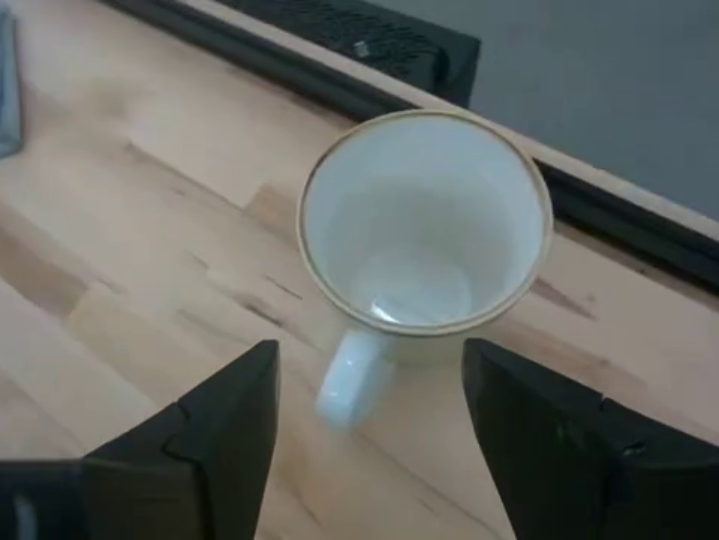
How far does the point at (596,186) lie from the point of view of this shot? 11.5 inches
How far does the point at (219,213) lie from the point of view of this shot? 12.7 inches
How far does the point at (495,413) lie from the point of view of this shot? 3.6 inches
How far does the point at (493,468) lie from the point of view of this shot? 3.7 inches
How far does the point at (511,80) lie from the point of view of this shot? 53.1 inches
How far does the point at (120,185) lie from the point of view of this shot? 13.2 inches
